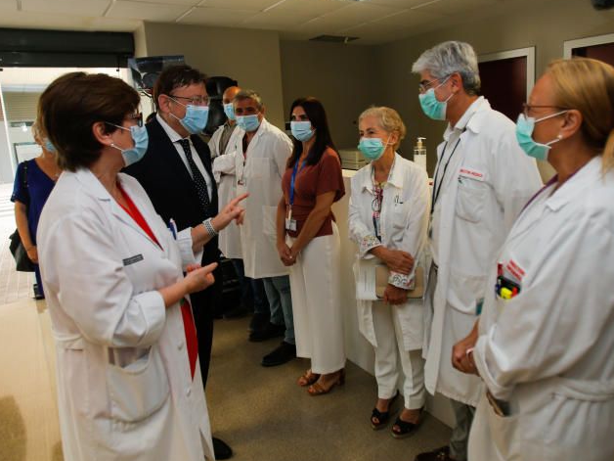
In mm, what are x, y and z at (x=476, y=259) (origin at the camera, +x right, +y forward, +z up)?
(631, 1553, -106)

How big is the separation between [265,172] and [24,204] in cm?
169

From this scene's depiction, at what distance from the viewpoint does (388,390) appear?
2.21m

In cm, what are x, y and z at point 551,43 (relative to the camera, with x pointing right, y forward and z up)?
(250, 408, 190)

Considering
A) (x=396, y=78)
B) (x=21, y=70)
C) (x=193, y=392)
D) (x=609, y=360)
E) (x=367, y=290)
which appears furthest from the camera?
(x=396, y=78)

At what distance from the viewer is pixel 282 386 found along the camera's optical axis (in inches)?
103

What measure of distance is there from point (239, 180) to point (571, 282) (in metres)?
2.41

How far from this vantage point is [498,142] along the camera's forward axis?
148 centimetres

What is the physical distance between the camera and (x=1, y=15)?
13.2 feet

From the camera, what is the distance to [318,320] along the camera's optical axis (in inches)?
94.7

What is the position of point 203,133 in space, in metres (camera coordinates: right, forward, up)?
(-1.00, 4.16, 0.95)

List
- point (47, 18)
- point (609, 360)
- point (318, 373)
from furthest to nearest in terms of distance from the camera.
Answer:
point (47, 18), point (318, 373), point (609, 360)

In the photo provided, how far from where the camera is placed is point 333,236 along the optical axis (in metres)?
2.38

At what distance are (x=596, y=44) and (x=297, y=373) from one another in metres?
3.95

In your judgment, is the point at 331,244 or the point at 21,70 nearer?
the point at 331,244

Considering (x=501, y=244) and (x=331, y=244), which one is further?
(x=331, y=244)

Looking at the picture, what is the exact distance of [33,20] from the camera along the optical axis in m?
4.27

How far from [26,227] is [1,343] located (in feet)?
3.74

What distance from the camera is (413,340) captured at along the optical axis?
6.53ft

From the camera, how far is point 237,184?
311 centimetres

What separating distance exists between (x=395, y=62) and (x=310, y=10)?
7.39ft

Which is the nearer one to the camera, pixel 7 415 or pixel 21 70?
pixel 7 415

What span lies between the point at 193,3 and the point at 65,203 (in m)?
3.58
